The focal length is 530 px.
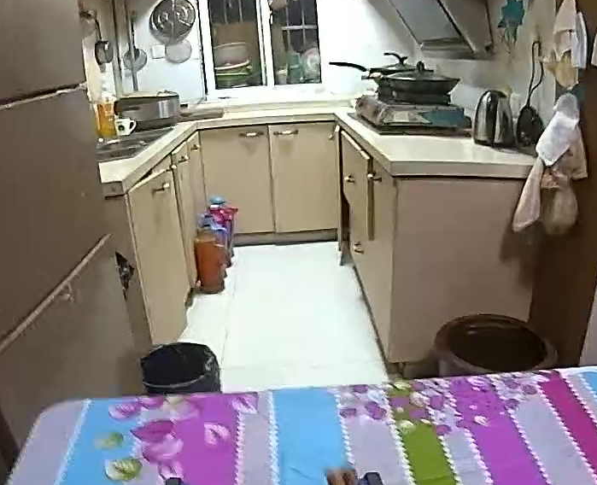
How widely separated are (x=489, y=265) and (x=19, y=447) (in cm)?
149.3

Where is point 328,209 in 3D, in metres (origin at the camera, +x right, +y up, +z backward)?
(0.180, 0.201, -3.184)

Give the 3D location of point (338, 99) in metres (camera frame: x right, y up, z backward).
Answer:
(0.260, 0.929, -3.307)

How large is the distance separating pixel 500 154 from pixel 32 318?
1.529m

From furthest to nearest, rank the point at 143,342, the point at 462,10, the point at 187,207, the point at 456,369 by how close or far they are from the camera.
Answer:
the point at 187,207
the point at 462,10
the point at 143,342
the point at 456,369

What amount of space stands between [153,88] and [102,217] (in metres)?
2.368

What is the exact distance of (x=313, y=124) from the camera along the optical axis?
9.851 feet

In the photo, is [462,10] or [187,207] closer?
[462,10]

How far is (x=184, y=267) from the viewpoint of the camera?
240.0 centimetres

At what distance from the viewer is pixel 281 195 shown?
3.143m

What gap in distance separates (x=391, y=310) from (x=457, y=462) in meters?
1.279

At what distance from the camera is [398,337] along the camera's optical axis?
70.87 inches

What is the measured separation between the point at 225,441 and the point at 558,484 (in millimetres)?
363

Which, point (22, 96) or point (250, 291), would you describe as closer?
point (22, 96)

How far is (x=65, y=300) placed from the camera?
3.073 ft

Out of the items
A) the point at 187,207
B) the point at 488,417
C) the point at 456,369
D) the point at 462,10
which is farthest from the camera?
the point at 187,207

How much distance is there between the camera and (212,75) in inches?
132.93

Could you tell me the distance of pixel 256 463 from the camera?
0.504m

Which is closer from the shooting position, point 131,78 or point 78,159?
point 78,159

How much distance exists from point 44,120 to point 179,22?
8.409ft

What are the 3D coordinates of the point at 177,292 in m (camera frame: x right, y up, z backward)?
(-0.514, -0.205, -2.191)

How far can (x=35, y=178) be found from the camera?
2.787 feet

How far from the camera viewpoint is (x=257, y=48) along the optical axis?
3387 mm
